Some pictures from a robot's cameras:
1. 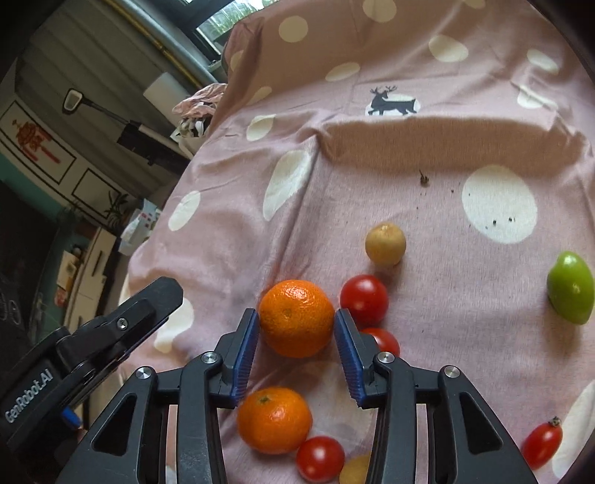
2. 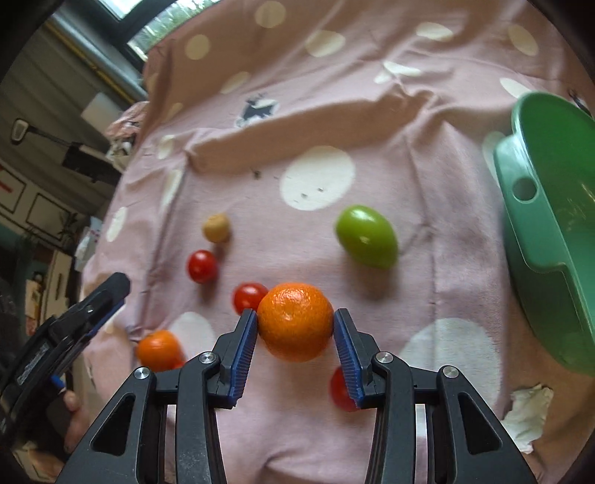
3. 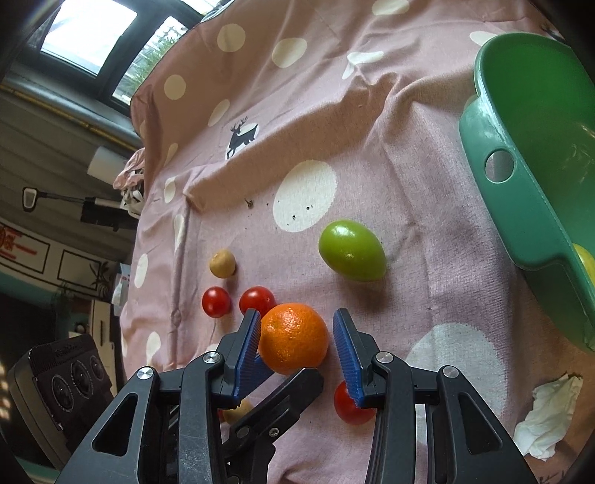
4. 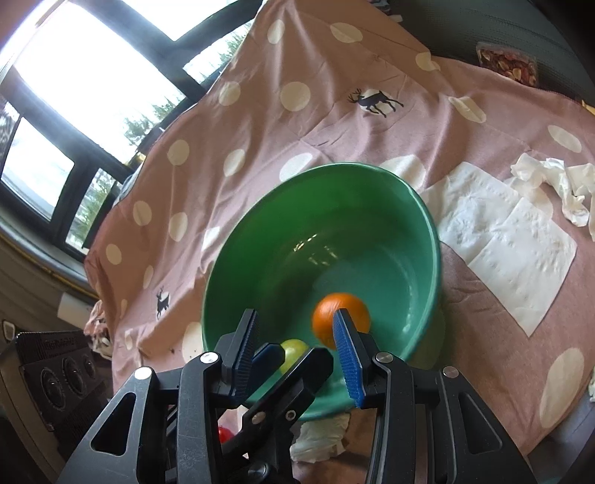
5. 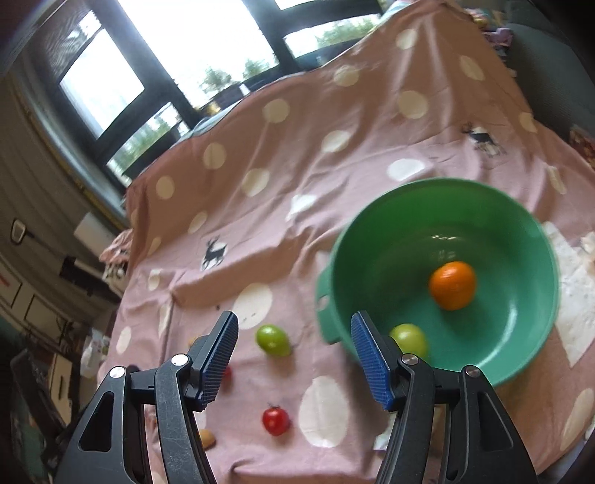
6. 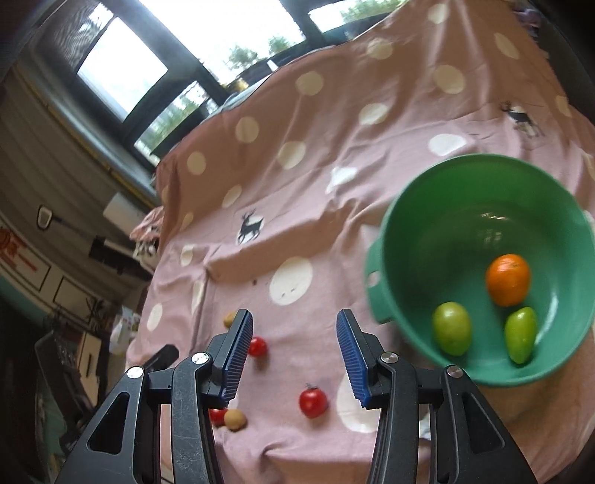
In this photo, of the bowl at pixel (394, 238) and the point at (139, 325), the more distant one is the point at (139, 325).
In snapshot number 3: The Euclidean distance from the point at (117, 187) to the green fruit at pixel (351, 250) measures 0.81 metres.
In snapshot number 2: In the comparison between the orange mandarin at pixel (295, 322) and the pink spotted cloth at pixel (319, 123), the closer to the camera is the orange mandarin.
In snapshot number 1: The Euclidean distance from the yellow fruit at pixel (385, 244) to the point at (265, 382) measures 0.12 metres.
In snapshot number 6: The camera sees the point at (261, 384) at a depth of 0.25 metres.
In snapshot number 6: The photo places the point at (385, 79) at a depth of 0.37 metres.
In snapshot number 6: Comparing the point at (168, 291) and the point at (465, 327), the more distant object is the point at (168, 291).
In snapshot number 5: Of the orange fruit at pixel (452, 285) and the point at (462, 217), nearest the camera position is the orange fruit at pixel (452, 285).
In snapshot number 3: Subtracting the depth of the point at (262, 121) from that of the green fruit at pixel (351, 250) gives -0.15 metres.
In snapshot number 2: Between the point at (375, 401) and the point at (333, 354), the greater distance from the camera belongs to the point at (333, 354).
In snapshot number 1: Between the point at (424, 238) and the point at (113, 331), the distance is 0.18 metres.
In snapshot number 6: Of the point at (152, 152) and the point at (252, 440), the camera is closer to the point at (252, 440).
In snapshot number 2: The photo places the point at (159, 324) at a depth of 0.19 metres.
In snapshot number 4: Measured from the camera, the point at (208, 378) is 0.07 metres away.
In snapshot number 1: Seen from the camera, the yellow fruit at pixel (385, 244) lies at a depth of 0.13 metres.
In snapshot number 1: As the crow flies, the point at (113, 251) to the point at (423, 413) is 2.16 metres.
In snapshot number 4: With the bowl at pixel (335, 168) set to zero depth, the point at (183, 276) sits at 0.24 metres.
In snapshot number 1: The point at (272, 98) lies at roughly 0.38 metres from the camera.
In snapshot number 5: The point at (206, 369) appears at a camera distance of 0.07 metres.
